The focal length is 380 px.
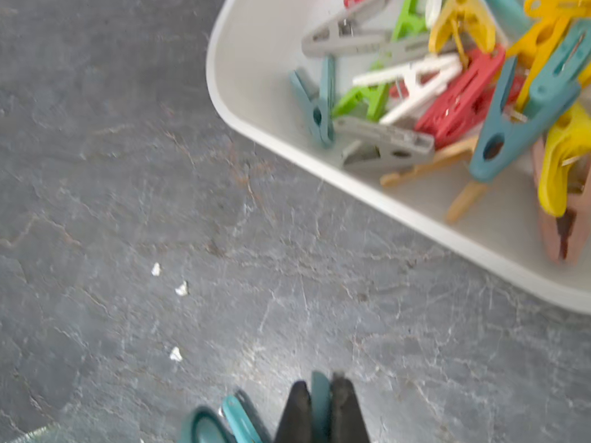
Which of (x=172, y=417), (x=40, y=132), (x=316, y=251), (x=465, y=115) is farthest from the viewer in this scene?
(x=40, y=132)

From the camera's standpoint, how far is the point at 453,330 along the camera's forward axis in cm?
19.7

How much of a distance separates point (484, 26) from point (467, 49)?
13 mm

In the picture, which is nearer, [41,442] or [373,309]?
[373,309]

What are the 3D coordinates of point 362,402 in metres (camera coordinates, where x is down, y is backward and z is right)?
(0.091, -0.214, 0.037)

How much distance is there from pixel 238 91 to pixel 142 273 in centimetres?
16.1

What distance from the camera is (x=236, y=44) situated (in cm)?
21.8

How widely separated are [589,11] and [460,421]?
7.67 inches

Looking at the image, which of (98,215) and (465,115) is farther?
(98,215)

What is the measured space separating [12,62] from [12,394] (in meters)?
0.337

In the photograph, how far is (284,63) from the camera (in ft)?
0.819

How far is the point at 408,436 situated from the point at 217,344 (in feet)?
0.421

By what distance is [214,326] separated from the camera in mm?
266

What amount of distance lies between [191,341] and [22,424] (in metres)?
0.187

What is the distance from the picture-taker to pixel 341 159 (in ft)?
0.748

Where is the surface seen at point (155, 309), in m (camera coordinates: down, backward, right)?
(0.059, -0.292, -0.102)

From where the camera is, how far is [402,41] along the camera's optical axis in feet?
0.671

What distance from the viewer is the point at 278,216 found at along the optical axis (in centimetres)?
25.4

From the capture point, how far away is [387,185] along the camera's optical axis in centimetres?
21.5

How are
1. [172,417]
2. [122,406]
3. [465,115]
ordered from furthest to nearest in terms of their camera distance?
[122,406]
[172,417]
[465,115]

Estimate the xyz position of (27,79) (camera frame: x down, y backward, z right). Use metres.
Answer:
(-0.148, -0.427, -0.296)

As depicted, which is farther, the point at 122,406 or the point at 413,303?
the point at 122,406

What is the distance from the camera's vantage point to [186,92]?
0.311 meters
